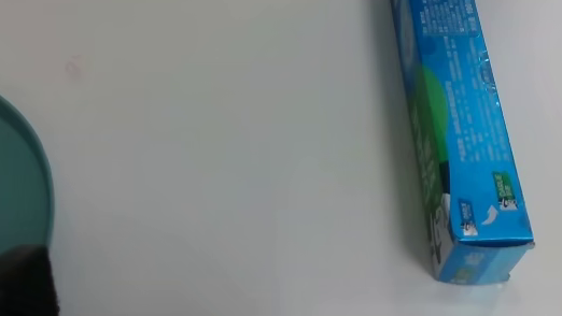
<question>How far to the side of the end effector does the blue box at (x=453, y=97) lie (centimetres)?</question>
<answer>right 8.1 centimeters</answer>
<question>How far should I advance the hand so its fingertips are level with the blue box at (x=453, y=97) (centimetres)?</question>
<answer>about 25.1 centimeters</answer>
